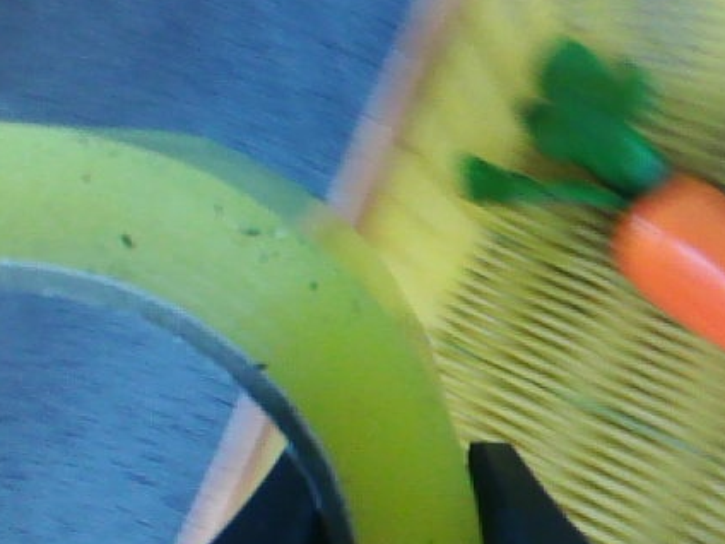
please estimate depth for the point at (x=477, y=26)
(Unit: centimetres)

Maybe 28 cm.

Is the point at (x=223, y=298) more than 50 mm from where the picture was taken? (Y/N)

Y

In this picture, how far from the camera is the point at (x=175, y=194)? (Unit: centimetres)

8 cm, roughly.

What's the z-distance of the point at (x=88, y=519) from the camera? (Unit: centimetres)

The depth is 31 cm.

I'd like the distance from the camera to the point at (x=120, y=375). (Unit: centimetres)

Somewhere near 32 cm.

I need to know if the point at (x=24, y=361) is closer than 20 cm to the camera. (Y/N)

N

